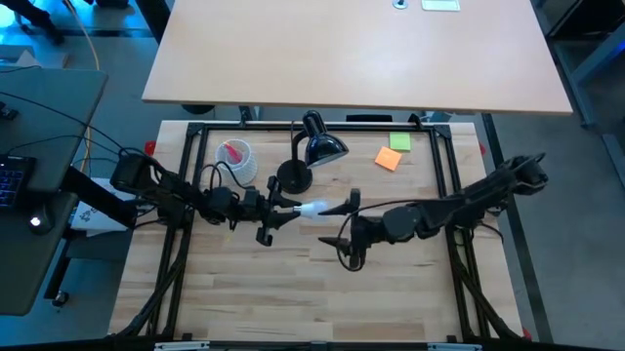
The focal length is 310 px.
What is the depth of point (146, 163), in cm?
71.0
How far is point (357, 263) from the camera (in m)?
0.711
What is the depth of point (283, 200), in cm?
80.0
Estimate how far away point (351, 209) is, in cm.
70.0
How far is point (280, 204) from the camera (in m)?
0.817
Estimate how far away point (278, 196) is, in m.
0.804
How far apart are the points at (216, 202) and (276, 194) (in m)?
0.150
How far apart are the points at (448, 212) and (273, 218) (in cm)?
40.4
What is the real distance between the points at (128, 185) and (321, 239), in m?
0.447
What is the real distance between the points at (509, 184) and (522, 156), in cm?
10.9
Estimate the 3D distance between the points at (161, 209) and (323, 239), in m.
0.474
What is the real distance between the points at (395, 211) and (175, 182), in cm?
49.5
